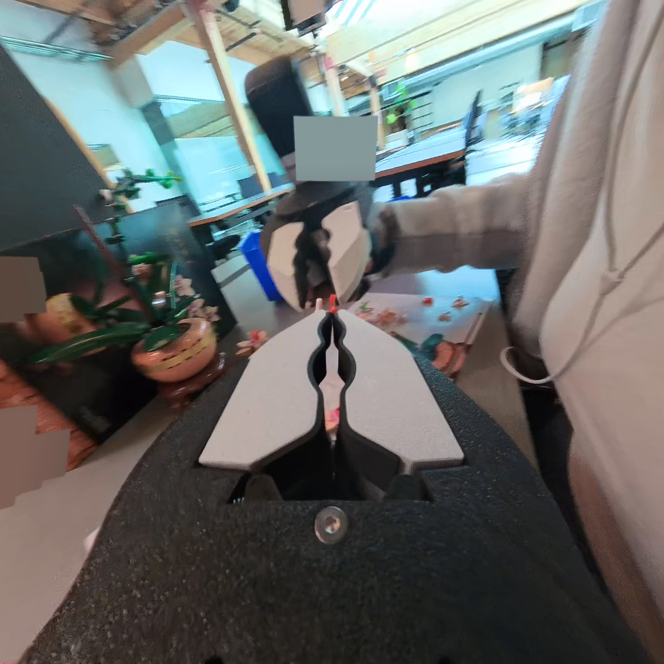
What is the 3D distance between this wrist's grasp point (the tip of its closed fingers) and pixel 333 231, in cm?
7.4

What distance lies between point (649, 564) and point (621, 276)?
0.113 meters

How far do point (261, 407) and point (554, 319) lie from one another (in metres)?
0.186

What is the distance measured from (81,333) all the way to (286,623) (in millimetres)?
337

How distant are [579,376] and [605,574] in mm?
96

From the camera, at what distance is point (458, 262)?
0.293m

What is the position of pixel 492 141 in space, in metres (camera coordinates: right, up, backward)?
(2.829, 3.346, -4.905)

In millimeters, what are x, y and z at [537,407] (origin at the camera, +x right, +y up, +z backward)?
(155, -57, -210)

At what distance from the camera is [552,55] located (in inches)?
186.87

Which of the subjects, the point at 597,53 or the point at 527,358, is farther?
the point at 527,358

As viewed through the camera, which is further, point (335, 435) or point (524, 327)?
point (524, 327)

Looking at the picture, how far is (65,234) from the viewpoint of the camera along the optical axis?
265 millimetres

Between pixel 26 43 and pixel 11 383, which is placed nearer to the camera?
pixel 11 383

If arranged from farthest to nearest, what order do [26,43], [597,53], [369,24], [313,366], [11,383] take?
[369,24], [26,43], [11,383], [597,53], [313,366]

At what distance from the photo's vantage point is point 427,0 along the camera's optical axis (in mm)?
4509

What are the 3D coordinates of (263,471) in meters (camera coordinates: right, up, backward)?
(-0.016, -0.032, -0.063)

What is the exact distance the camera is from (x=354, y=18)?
4.753 m

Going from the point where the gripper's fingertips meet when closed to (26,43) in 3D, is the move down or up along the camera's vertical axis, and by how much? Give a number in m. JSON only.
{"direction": "up", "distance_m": 3.205}

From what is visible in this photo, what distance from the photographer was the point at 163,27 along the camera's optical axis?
3.517m

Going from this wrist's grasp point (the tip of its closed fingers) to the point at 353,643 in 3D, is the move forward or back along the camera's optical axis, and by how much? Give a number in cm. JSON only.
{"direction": "back", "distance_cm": 10.6}

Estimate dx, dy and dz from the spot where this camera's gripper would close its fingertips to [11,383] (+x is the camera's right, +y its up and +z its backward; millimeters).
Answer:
(-267, -51, -88)

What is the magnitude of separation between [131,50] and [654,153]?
5.839 metres

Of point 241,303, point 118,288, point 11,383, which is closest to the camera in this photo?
point 11,383

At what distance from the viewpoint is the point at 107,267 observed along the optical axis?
293 mm

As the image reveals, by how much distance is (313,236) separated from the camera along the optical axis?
0.767ft

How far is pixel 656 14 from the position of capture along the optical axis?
4.78 inches

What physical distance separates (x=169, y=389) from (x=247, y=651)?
0.307 metres
